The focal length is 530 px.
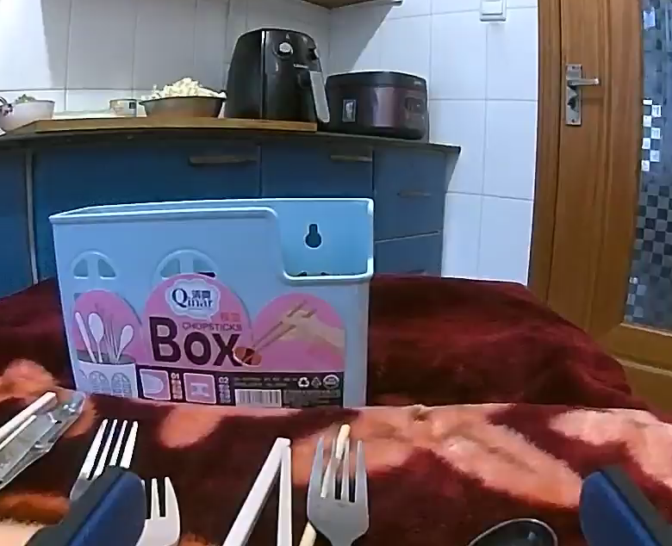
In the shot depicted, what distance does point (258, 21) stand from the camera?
156.8 cm

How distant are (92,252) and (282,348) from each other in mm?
122

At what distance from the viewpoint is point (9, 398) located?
0.269 meters

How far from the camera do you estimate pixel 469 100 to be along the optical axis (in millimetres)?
1538

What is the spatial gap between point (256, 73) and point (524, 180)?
81.4 centimetres

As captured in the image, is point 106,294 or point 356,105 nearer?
point 106,294

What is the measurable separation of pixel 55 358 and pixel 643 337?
143.2 centimetres

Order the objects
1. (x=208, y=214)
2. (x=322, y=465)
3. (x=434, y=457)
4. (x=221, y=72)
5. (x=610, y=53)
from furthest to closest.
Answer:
(x=221, y=72), (x=610, y=53), (x=208, y=214), (x=434, y=457), (x=322, y=465)

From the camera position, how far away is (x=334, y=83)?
150.4cm

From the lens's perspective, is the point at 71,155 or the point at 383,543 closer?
the point at 383,543

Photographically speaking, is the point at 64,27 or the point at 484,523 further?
the point at 64,27

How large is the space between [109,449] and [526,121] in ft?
4.876

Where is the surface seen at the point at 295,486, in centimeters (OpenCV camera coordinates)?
(-1.7, 8.7, 20.4)

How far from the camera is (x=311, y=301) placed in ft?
0.906

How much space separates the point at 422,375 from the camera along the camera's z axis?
0.340 m

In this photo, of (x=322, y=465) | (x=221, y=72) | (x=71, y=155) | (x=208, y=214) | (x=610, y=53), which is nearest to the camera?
(x=322, y=465)

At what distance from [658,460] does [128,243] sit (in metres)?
0.298

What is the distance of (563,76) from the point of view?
1.336 m

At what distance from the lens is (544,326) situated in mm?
392

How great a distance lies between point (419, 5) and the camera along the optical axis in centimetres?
157.6

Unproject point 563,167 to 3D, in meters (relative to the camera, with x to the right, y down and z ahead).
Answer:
(0.638, -0.309, 1.383)

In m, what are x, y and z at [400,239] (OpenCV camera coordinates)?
(0.178, -0.093, 1.468)

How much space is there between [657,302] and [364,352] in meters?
1.311
